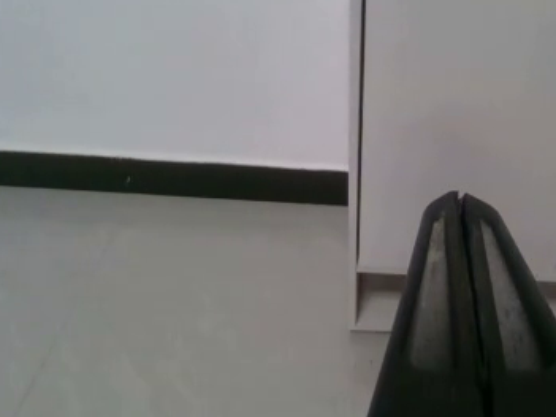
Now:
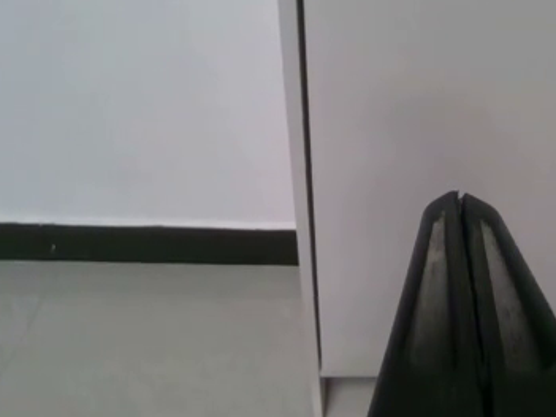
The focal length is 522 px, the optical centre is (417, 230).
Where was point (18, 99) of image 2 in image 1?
[116, 44]
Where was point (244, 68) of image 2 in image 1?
[302, 21]
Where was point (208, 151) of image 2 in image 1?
[266, 95]
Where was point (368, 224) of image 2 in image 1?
[410, 116]
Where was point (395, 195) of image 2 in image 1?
[431, 91]
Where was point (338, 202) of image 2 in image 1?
[389, 94]
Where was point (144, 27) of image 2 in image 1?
out of view
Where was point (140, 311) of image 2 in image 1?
[201, 235]
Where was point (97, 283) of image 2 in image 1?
[165, 211]
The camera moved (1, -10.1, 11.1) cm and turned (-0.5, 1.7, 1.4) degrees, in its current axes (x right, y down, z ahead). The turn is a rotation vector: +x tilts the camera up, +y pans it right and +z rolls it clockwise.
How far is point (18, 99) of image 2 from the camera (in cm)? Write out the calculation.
Same point in image 1: (116, 44)
Lens distortion: small
Without the rotation = (116, 44) rotated by (0.5, -1.7, -1.4) degrees = (89, 43)
Disparity in x = 89 − 18 = 71 px
Pixels from centre = 89 − 417 = -328 px
Depth = (focal length × move right − pixels from centre × move ahead) / disparity = (522 × 1 − (-328) × 11.1) / 71 = (522 − (-3640.8)) / 71 = 4162.8 / 71 = 58.6 cm
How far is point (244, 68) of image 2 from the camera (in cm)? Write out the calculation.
Same point in image 1: (302, 21)
Lens distortion: small
Without the rotation = (302, 21) rotated by (0.5, -1.7, -1.4) degrees = (280, 17)
Disparity in y = 17 − 68 = -51 px
Pixels from centre = 17 − 230 = -213 px
Depth = (focal length × move down − pixels from centre × move ahead) / disparity = (522 × (-10.1) − (-213) × 11.1) / (-51) = (-5272.2 − (-2364.3)) / (-51) = -2907.9 / (-51) = 57.0 cm
